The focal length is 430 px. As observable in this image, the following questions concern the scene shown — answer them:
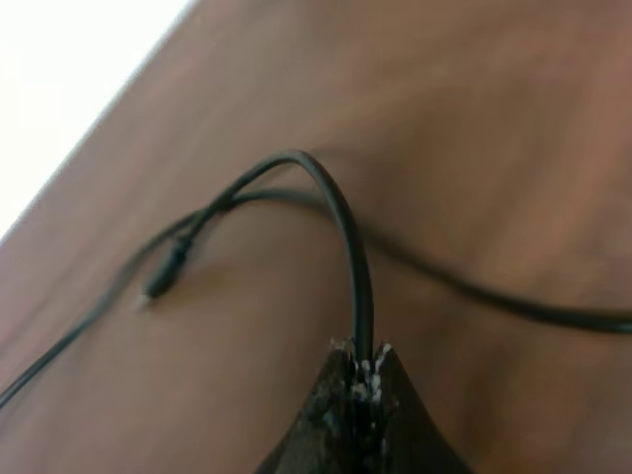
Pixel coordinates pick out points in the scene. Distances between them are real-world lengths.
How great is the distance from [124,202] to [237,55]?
120 millimetres

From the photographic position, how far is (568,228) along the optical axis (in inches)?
5.34

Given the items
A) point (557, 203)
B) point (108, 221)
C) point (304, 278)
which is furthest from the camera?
point (108, 221)

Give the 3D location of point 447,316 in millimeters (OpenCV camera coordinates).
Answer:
(45, 27, 143)

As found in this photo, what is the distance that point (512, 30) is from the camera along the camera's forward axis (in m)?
0.185

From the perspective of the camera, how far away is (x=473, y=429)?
0.124 meters

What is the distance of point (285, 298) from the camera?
0.180 m

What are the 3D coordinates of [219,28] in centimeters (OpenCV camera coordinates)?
(-7.0, -15.4, 32.0)

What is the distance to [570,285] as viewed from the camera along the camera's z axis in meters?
0.128

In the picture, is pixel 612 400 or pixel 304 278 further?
pixel 304 278

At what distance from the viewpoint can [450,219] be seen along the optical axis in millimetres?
159

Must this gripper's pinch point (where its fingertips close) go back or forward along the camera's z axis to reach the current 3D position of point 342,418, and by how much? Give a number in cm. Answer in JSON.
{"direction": "back", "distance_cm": 3.0}

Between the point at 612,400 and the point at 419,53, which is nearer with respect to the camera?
the point at 612,400

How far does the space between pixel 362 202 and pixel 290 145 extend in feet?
0.200

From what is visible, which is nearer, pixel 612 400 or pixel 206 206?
pixel 612 400

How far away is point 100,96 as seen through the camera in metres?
0.331

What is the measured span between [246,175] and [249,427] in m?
0.122

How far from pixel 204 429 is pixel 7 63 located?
10.55 inches

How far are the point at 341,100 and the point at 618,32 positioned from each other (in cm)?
12.3

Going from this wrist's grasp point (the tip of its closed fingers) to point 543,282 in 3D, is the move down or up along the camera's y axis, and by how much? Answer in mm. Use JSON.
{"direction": "up", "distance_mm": 20}

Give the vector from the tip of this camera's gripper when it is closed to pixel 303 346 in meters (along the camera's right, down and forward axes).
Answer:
(-0.013, 0.008, 0.071)

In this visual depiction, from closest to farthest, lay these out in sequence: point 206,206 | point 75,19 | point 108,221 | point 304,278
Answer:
point 304,278 → point 206,206 → point 108,221 → point 75,19

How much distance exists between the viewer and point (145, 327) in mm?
214

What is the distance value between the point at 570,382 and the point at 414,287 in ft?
0.190

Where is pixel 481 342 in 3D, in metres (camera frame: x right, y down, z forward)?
(0.054, 0.034, 0.134)

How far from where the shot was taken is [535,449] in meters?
0.114

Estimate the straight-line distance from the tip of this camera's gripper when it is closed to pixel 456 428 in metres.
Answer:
0.053
